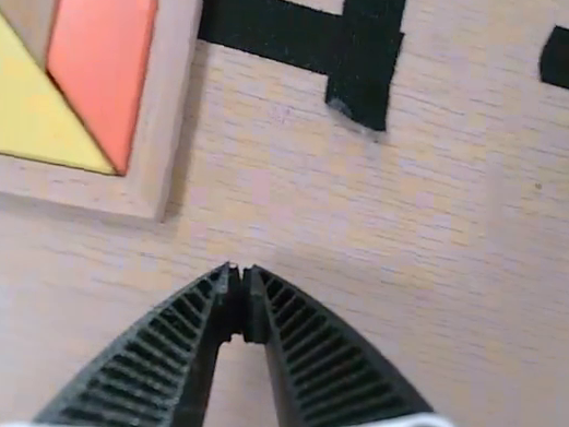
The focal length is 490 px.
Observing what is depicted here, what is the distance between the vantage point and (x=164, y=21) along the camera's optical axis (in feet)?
0.44

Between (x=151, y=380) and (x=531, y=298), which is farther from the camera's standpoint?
(x=531, y=298)

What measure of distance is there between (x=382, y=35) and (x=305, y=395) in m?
0.11

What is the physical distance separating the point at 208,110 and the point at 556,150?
0.10m

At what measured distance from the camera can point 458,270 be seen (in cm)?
14.6

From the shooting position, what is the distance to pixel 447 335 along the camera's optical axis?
0.14 meters

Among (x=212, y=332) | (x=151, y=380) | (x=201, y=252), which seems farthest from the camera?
(x=201, y=252)

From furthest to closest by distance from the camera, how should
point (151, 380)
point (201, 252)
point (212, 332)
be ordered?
point (201, 252), point (212, 332), point (151, 380)

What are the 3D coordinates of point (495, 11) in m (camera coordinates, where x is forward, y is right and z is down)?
(0.154, 0.064, -0.062)

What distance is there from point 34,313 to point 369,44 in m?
0.12

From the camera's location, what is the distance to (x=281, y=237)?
141 millimetres

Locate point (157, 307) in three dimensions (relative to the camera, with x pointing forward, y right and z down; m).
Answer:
(0.110, -0.028, 0.021)

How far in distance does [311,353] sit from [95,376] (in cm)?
4.1

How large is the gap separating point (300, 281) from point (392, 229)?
0.101ft

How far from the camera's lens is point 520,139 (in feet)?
0.50

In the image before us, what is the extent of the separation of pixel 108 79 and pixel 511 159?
4.64 inches

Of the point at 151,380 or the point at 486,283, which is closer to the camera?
the point at 151,380

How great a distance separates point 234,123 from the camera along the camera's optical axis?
142 millimetres

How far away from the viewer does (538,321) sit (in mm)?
147

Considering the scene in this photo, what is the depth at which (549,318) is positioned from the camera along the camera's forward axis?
0.15 m

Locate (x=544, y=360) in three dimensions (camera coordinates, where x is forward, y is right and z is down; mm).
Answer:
(146, 75, 43)

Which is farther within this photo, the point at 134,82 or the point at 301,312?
the point at 134,82

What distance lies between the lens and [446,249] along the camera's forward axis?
0.480ft
